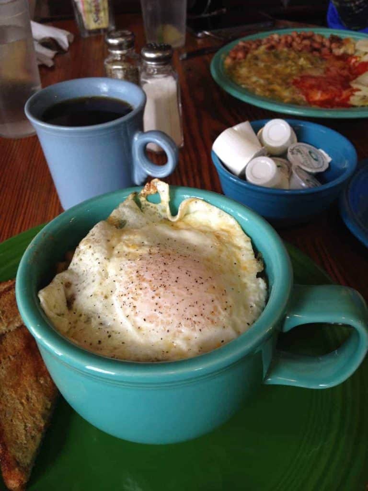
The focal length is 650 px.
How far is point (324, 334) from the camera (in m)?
0.382
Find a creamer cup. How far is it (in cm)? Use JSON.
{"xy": [236, 150], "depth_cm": 47.8}
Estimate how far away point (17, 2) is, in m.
0.583
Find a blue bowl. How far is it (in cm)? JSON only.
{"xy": [295, 199], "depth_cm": 44.6}
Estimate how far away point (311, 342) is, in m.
0.380
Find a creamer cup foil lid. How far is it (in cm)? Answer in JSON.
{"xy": [307, 157], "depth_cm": 49.2}
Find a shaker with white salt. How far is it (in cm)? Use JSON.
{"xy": [160, 93], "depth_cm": 55.7}
